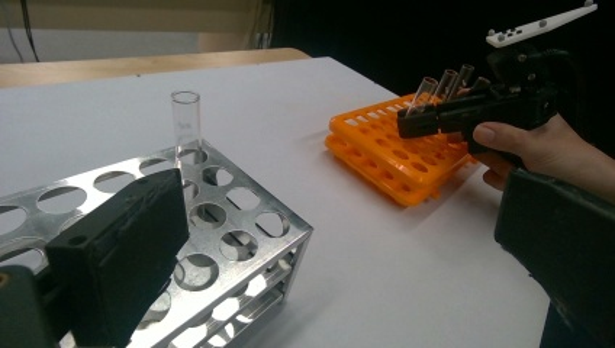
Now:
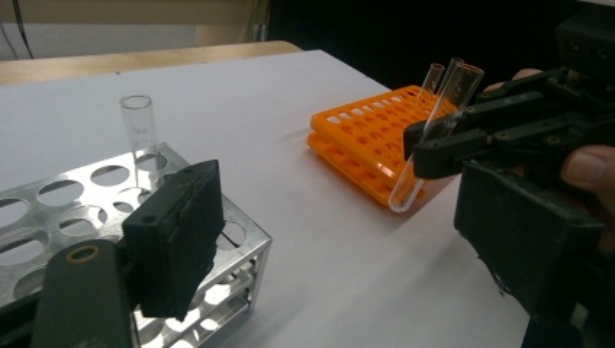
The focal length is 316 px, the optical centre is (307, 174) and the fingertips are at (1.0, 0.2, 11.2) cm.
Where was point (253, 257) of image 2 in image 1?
[291, 250]
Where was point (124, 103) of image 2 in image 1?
[174, 98]
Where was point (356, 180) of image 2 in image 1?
[374, 180]
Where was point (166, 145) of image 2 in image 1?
[203, 141]
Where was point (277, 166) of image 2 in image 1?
[297, 166]
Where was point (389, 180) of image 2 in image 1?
[408, 180]
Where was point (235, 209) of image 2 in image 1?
[275, 201]
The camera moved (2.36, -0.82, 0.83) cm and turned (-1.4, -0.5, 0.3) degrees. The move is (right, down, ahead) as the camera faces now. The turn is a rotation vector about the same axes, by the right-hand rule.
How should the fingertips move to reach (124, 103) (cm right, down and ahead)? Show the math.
In image 1: (174, 98)
Lens distortion: small
Without the rotation = (174, 98) rotated by (1.4, 0.5, -0.3) degrees = (176, 91)
Shift in x = 176 - 124 = 52 px
Pixels from centre = 176 - 307 = -131 px
Depth = (focal length * move right - pixels from centre * move ahead) / shift = (316 * 2.36 - (-131) * 0.83) / 52 = (745.76 - (-108.73)) / 52 = 854.49 / 52 = 16.4 cm
Right of the camera = (x - centre x) * depth / focal length = (124 - 307) * 16.4 / 316 = -9.5 cm
Down from the camera = (y - centre y) * depth / focal length = (103 - 174) * 16.4 / 316 = -3.7 cm
From the fingertips = (right, down, depth) - fingertips = (-9.5, -3.7, 16.4) - (1.0, 0.2, 11.2) = (-10.5, -3.9, 5.2) cm
Would the fingertips close on that exact spot? no
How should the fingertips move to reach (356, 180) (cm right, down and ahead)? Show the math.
In image 1: (374, 180)
Lens distortion: small
Without the rotation = (374, 180) rotated by (1.4, 0.5, -0.3) degrees = (377, 172)
Shift in x = 377 - 356 = 21 px
Pixels from centre = 377 - 307 = 70 px
Depth = (focal length * move right - pixels from centre * move ahead) / shift = (316 * 2.36 - 70 * 0.83) / 21 = (745.76 - 58.1) / 21 = 687.66 / 21 = 32.7 cm
Right of the camera = (x - centre x) * depth / focal length = (356 - 307) * 32.7 / 316 = 5.1 cm
Down from the camera = (y - centre y) * depth / focal length = (180 - 174) * 32.7 / 316 = 0.6 cm
From the fingertips = (right, down, depth) - fingertips = (5.1, 0.6, 32.7) - (1.0, 0.2, 11.2) = (4.1, 0.4, 21.5) cm
Would the fingertips close on that exact spot? no
